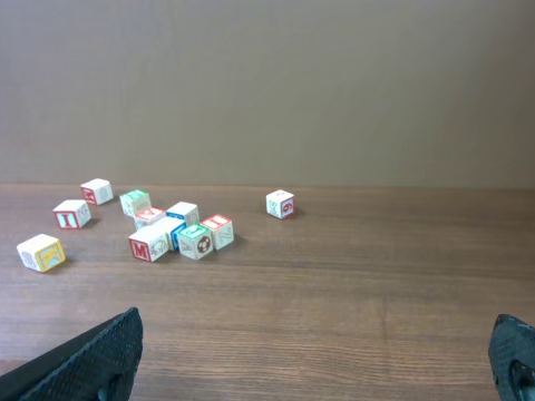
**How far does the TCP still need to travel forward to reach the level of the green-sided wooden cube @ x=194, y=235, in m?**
Roughly 0.300 m.

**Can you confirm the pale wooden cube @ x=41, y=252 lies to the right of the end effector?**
no

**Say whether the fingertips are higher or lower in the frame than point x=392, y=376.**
The fingertips are higher in the frame.

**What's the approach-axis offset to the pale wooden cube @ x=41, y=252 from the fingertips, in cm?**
27.1 cm from the fingertips.

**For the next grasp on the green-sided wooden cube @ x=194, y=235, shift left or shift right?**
Going by the photo, left.

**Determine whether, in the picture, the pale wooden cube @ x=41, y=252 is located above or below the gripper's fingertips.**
In the picture, the pale wooden cube @ x=41, y=252 is above the gripper's fingertips.

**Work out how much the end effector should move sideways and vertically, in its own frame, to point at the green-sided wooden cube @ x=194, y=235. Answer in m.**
Move 0.147 m to the left and 0.146 m down.

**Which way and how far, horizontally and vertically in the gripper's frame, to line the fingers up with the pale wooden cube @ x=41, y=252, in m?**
To line the gripper up with the pale wooden cube @ x=41, y=252 in its own frame, it should move 0.314 m to the left and 0.153 m down.

